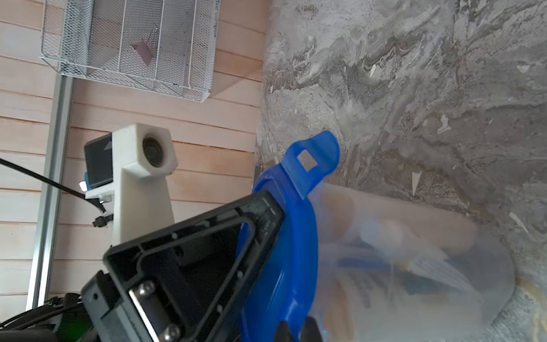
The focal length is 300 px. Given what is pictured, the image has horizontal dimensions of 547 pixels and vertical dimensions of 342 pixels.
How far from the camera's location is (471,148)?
19.7 centimetres

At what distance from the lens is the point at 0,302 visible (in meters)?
0.671

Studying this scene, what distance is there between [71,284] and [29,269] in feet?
0.272

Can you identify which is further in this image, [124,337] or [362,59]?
[362,59]

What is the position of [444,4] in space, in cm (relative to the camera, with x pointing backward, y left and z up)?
(-22.9, -14.1, 12.8)

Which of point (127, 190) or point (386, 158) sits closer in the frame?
point (127, 190)

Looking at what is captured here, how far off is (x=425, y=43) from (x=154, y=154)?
0.771 ft

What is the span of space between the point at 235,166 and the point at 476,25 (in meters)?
0.666

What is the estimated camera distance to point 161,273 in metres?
0.138

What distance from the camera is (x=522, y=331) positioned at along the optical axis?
157mm

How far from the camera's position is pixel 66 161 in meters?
0.701

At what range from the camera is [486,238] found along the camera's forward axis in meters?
0.176

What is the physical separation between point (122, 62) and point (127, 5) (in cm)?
11.6

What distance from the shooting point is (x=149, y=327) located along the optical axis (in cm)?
13.1

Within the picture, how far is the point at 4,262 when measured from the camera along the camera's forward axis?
66.3 centimetres

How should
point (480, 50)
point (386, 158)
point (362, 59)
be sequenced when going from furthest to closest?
point (362, 59) → point (386, 158) → point (480, 50)

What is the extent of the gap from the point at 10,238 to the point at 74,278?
143 mm

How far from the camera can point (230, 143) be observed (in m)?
0.807

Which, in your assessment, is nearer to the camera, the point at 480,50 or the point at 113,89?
the point at 480,50

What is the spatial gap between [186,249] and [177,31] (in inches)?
26.09

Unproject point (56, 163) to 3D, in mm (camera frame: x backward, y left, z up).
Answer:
(-675, 458, 16)

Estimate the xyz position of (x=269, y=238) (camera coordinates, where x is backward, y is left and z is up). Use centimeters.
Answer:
(-12.5, 0.1, -2.6)

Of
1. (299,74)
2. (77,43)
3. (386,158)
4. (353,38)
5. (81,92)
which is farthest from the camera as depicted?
(81,92)
